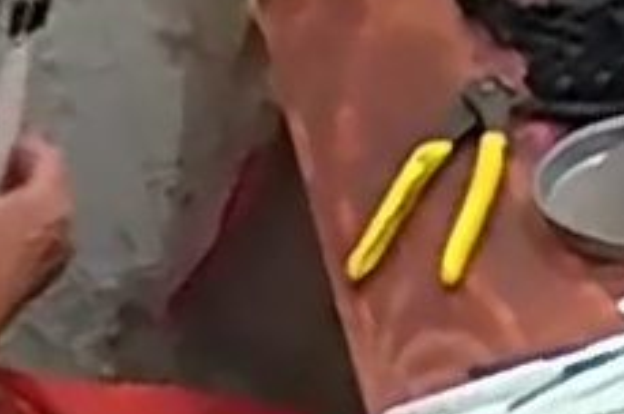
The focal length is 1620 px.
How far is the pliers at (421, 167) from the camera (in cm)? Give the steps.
Edges: (480, 75), (364, 280)
True size across the view: about 12.6 cm
Apparent size = sqrt((480 - 364)^2 + (280 - 75)^2) = 236 px
Distance = focal length * true size / apparent size = 1620 * 12.6 / 236 = 86.5 cm
